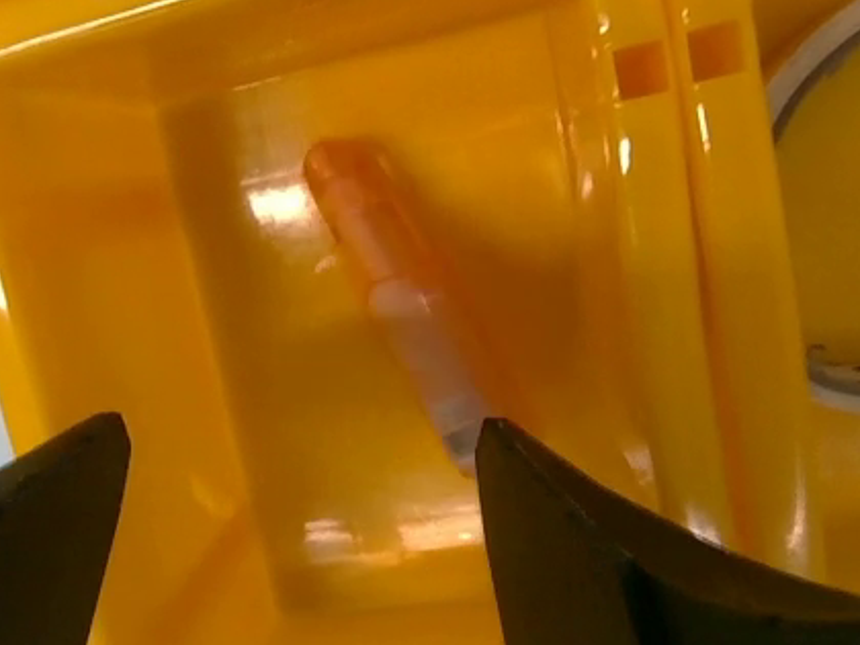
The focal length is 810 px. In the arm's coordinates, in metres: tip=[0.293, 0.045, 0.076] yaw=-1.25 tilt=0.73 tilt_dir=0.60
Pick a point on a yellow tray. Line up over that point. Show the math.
Yellow tray: pixel (68, 256)
Where the gripper would land: (366, 366)
Error right in the picture ≈ -0.046 m
Error up in the picture ≈ 0.032 m
Picture right, in the arm's axes = (cos(yaw), sin(yaw)) = (cos(-1.25), sin(-1.25)) = (0.315, -0.949)
Picture up, in the arm's axes = (-sin(yaw), cos(yaw)) = (0.949, 0.315)
Move = error right × picture right + error up × picture up = -0.046 × (0.315, -0.949) + 0.032 × (0.949, 0.315) = (0.016, 0.054) m
New position = tip + move = (0.293, 0.045) + (0.016, 0.054) = (0.309, 0.099) m
Length of the move = √(0.016² + 0.054²) = 0.056 m
Lined up to begin with (within 0.02 m)? 0.056 ≥ 0.02, so no
